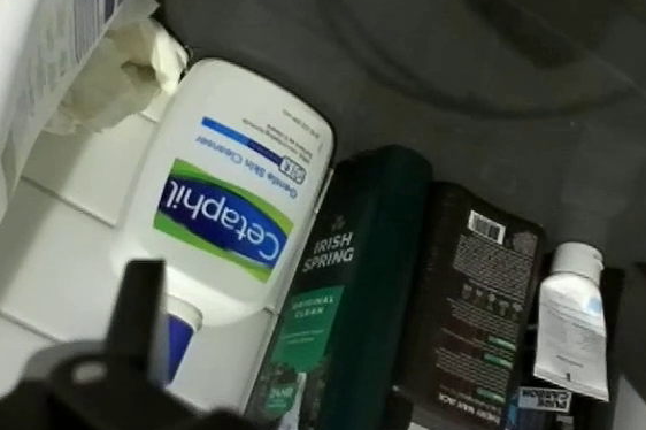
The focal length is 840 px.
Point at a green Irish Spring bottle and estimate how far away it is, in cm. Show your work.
Position in the image: (354, 284)
Edge pixels: (289, 291), (401, 323)
Size in pixels = √((401 − 289)² + (323 − 291)²) = 116 px
Real size ≈ 6.5 cm
Depth = focal length × real size / size in pixels = 840 × 6.5 / 116 = 47.1 cm
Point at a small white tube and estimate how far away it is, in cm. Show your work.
Position in the image: (570, 321)
Edge pixels: (565, 243), (571, 391)
Size in pixels = √((571 − 565)² + (391 − 243)²) = 148 px
Real size ≈ 8.9 cm
Depth = focal length × real size / size in pixels = 840 × 8.9 / 148 = 50.5 cm
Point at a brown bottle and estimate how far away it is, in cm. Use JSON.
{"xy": [476, 308], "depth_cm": 47.8}
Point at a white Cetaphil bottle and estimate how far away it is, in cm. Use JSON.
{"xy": [228, 182], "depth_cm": 44.5}
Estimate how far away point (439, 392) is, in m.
0.453
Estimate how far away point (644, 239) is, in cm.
48.8
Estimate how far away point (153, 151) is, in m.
0.454
